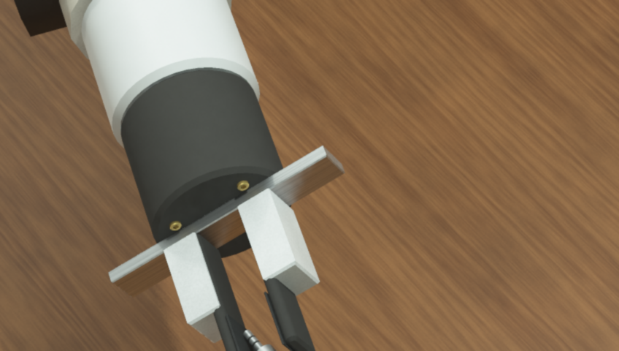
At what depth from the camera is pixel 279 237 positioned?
37.85 inches

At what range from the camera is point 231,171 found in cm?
97.2

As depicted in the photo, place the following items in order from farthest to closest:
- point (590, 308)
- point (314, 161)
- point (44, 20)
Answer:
point (590, 308), point (44, 20), point (314, 161)

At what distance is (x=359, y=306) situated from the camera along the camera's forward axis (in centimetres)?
122.4

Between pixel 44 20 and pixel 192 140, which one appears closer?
pixel 192 140

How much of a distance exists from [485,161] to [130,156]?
303mm

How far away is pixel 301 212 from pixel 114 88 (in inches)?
10.28

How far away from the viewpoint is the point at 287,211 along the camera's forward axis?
38.70 inches

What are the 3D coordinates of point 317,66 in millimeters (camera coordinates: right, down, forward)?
(4, -61, 1305)

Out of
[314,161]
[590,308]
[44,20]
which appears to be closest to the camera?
[314,161]

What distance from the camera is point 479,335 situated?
120.5cm

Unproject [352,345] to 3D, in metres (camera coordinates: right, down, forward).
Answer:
(0.022, 0.087, 1.212)

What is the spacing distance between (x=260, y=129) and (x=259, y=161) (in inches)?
0.88

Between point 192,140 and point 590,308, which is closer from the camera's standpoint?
point 192,140

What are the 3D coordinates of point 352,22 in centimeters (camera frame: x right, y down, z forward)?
(2.4, -8.6, 131.6)

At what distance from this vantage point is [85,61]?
4.360 ft

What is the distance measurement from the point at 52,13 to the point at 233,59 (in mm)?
112

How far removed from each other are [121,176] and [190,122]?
0.305 metres

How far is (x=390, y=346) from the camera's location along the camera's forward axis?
3.966 feet

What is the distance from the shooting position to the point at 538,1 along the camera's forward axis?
51.41 inches

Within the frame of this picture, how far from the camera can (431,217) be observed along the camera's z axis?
124.5cm

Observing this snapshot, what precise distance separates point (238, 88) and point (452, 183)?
0.272 meters

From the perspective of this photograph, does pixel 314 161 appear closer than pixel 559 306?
Yes
